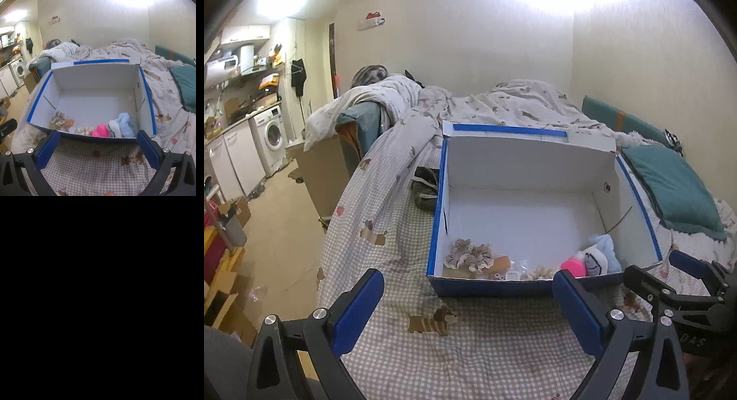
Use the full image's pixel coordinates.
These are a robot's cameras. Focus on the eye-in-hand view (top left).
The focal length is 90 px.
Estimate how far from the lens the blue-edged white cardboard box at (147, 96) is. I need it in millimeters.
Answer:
209
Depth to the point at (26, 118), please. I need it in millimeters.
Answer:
359
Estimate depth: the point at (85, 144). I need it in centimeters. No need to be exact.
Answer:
26
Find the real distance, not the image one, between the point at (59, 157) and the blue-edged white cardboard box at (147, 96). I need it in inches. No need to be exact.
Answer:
12
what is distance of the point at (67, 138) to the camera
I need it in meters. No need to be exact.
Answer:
0.27
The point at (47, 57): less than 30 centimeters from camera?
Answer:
nope
